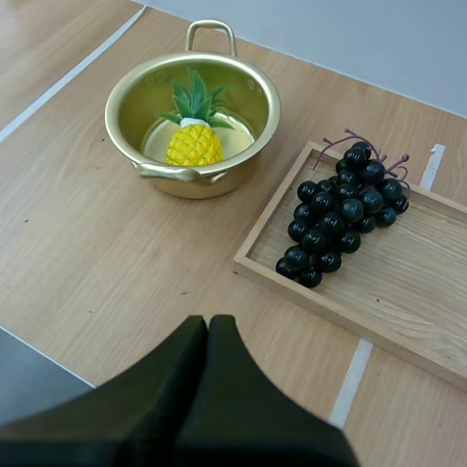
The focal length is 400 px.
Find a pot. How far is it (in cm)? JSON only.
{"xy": [113, 114], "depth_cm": 37.3}
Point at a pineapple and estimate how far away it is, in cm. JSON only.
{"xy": [195, 142], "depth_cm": 37.2}
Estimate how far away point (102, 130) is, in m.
0.456
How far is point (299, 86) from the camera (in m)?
0.500
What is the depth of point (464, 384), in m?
0.311
